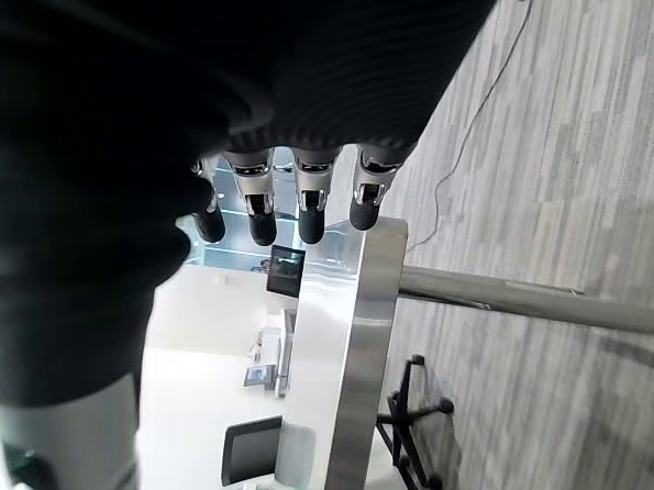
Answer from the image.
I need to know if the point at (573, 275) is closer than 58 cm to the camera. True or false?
false
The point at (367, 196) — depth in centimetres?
about 15.4 cm
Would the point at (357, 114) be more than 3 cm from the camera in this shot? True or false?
true
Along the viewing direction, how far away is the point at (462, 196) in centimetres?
about 137.8 cm
